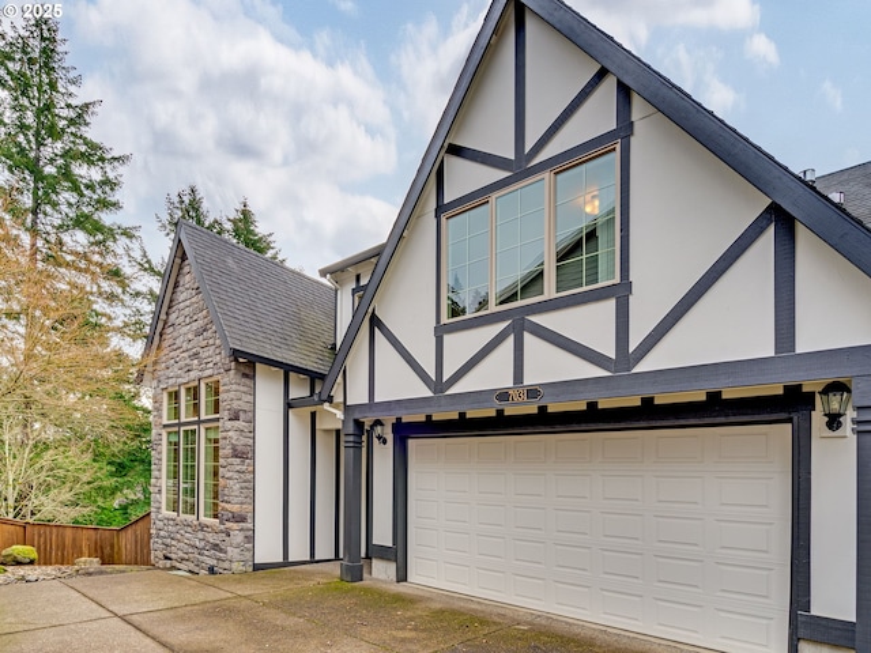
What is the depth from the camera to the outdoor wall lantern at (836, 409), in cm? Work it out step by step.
Edge pixels: (828, 383), (838, 430)
True span parallel to the image plane: about 37.2 cm
Span in pixels = sqrt((838 - 828)^2 + (430 - 383)^2) = 48 px
Focal length: about 590 px
Distance = focal length * true span / span in pixels = 590 * 37.2 / 48 = 457.2 cm
